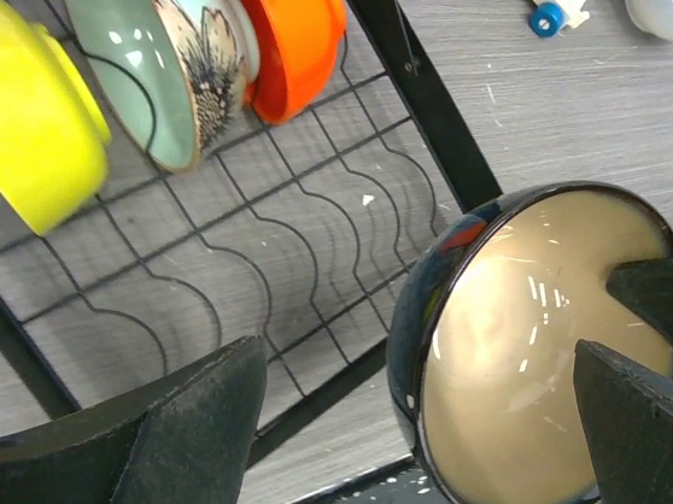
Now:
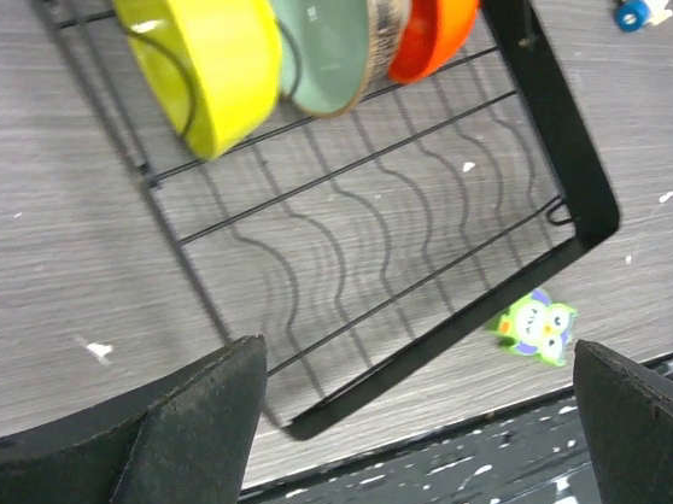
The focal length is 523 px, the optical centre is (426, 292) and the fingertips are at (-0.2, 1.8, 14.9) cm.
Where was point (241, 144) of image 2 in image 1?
[89, 207]
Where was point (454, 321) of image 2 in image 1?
[348, 371]
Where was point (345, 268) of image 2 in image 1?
[221, 325]
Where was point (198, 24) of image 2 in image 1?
out of view
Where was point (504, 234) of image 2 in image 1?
[407, 269]
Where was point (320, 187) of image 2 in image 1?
[185, 243]
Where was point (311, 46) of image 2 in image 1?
[165, 95]
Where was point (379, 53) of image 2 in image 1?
[204, 109]
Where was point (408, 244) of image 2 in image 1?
[295, 292]
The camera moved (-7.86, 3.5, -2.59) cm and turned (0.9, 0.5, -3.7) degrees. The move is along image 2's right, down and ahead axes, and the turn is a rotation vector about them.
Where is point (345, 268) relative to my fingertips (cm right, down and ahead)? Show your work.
In image 1: (221, 325)
Lens distortion: small
Corrected for the turn = (221, 325) rotated by (-0.9, -0.5, 3.7) degrees = (214, 320)
Parallax in x = 214 - 345 = -131 px
Pixels from centre = 214 - 426 = -212 px
Depth = (focal length × move right - pixels from centre × move ahead) / parallax = (523 × (-7.86) - (-212) × (-2.59)) / (-131) = (-4110.78 - 549.08) / (-131) = -4659.86 / (-131) = 35.6 cm
Right of the camera = (x - centre x) × depth / focal length = (345 - 426) × 35.6 / 523 = -5.5 cm
Down from the camera = (y - centre y) × depth / focal length = (268 - 292) × 35.6 / 523 = -1.6 cm
Offset = (right, down, depth) - fingertips = (-5.5, -1.6, 35.6) - (-0.2, 1.8, 14.9) = (-5.3, -3.4, 20.7) cm
Between the fingers? no
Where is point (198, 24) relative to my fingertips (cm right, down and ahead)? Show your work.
In image 1: out of view, so can't triangulate
Estimated depth ≈ 21.9 cm
Right of the camera ≈ -9.7 cm
Down from the camera ≈ -11.4 cm
Offset = (right, down, depth) - fingertips = (-9.7, -11.4, 21.9) - (-0.2, 1.8, 14.9) = (-9.5, -13.2, 7.0) cm
Between the fingers? no
